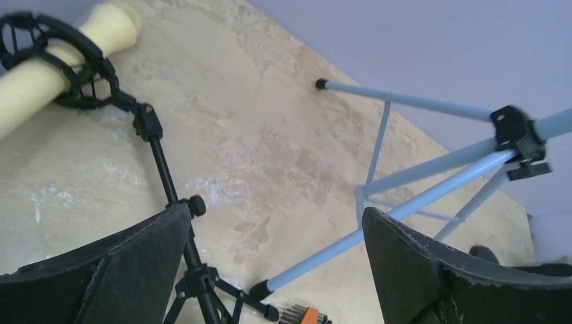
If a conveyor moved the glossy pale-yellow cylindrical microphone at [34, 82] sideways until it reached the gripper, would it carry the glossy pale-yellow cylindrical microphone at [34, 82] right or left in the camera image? right
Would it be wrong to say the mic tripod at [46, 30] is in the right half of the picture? yes
